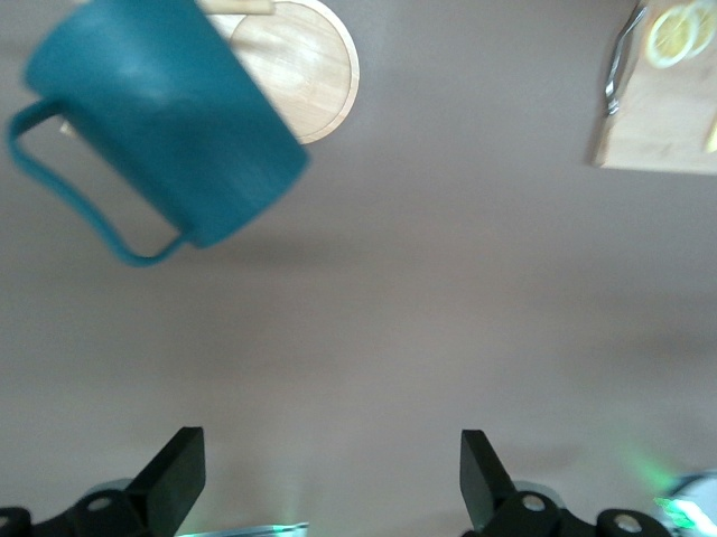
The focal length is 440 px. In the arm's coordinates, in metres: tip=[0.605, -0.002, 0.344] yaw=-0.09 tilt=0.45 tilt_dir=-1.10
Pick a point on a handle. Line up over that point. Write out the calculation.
Handle: at (40, 111)
Going straight down, the gripper lands at: (269, 192)
Gap right in the picture ≈ -0.128 m
Gap up in the picture ≈ 0.106 m
Picture right, in the arm's axes = (cos(yaw), sin(yaw)) = (cos(-0.09), sin(-0.09)) = (0.996, -0.090)
Picture up, in the arm's axes = (-sin(yaw), cos(yaw)) = (0.090, 0.996)
Move = gap right · picture right + gap up · picture up = -0.128 · (0.996, -0.090) + 0.106 · (0.090, 0.996) = (-0.118, 0.117) m
Goal = tip + move = (0.605, -0.002) + (-0.118, 0.117) = (0.487, 0.115) m
Length of the move = √((-0.118)² + 0.117²) = 0.166 m
Lined up already (within 0.02 m)? 0.166 ≥ 0.02, so no
